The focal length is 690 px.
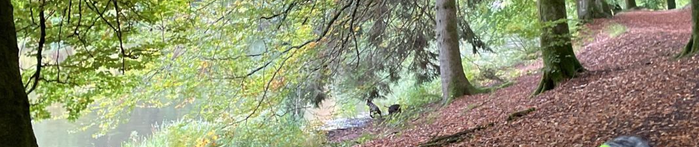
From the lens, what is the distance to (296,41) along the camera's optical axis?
45.0ft

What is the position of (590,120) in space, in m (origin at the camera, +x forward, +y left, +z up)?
(7.56, -2.71, -0.53)

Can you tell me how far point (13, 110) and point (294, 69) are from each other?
987 centimetres

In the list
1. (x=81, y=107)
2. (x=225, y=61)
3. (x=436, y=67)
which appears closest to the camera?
(x=81, y=107)

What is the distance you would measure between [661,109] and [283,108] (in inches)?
383

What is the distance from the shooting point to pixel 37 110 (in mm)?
8436

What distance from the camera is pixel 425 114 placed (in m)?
13.2

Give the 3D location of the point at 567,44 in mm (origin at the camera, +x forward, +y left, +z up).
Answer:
(10767, -3490, 458)

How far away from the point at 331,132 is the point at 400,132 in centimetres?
400

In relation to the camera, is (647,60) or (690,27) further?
(690,27)

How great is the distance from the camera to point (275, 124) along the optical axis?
14265 millimetres

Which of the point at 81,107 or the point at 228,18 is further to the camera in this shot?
the point at 228,18

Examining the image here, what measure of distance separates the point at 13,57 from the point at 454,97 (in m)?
10.2

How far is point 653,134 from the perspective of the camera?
20.3 feet

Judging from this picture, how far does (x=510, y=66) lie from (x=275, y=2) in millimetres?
8015

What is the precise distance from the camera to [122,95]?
13.2 meters

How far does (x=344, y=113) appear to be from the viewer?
1857cm

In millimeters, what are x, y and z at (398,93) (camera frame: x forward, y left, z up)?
(20314, -1456, -591)

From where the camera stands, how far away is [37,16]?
7784 millimetres

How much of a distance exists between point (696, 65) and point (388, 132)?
19.0 feet

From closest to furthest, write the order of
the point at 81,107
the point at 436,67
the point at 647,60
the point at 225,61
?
the point at 81,107
the point at 647,60
the point at 225,61
the point at 436,67

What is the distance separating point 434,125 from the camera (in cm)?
1123
